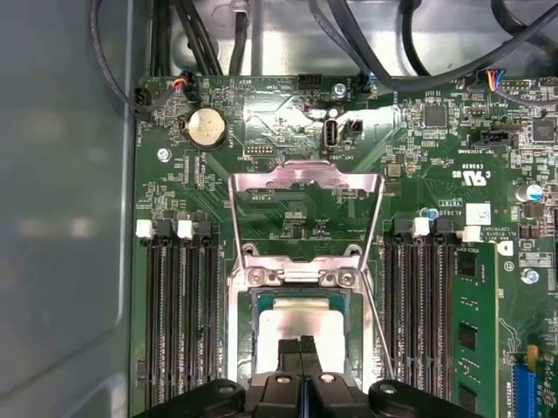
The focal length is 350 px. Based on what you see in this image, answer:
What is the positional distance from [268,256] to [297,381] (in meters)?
0.077

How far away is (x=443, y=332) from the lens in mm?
176

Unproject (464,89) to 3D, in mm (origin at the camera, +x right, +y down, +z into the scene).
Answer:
(101, -67, 186)

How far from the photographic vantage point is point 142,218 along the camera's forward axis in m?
0.186

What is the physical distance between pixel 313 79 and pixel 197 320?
141 millimetres

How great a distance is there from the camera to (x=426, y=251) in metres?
0.177

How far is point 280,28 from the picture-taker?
8.03 inches

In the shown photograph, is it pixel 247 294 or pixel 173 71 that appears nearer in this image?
pixel 247 294

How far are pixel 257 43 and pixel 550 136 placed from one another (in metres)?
0.170

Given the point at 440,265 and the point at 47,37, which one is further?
the point at 440,265

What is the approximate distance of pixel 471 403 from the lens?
15.9cm

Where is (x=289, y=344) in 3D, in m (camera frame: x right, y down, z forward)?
(0.005, 0.056, 0.147)

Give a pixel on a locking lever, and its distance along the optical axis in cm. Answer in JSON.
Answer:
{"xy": [377, 318], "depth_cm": 17.8}

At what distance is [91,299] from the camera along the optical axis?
15.1 cm

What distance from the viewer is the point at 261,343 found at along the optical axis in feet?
0.569

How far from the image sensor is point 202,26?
20.0 cm

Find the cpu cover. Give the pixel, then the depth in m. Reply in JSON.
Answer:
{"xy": [305, 177], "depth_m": 0.178}

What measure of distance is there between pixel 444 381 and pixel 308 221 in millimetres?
107

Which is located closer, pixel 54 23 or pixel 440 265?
pixel 54 23
